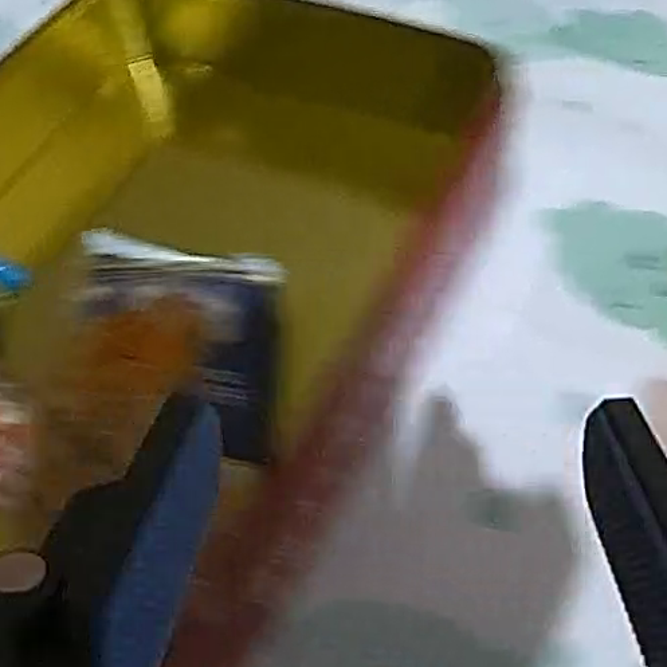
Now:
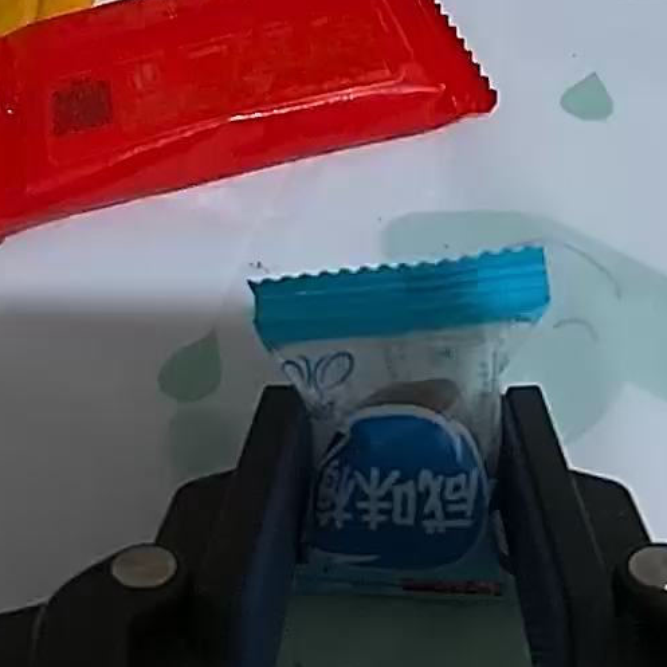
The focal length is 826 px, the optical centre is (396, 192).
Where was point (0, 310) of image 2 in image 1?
out of view
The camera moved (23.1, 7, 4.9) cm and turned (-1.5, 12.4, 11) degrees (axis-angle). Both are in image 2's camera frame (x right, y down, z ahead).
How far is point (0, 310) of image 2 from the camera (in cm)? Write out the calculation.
In image 1: out of view, so can't triangulate
Depth by eye ≈ 14.6 cm
